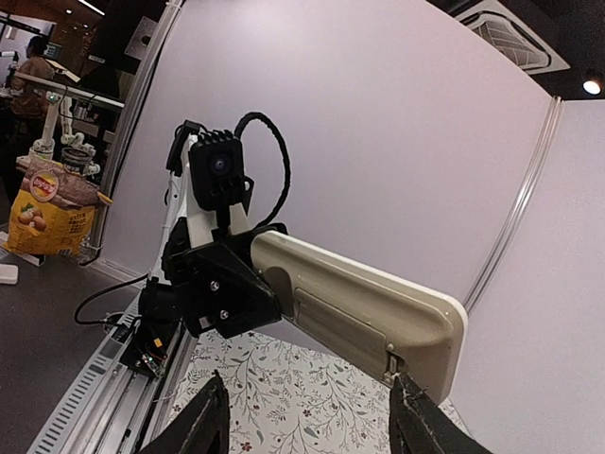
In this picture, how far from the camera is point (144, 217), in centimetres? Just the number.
71.8
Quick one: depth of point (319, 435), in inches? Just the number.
20.1
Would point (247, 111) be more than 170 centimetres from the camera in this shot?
No.
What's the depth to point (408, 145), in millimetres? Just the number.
732
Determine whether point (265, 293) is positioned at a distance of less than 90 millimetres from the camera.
No.
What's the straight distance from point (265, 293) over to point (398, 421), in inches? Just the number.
3.9
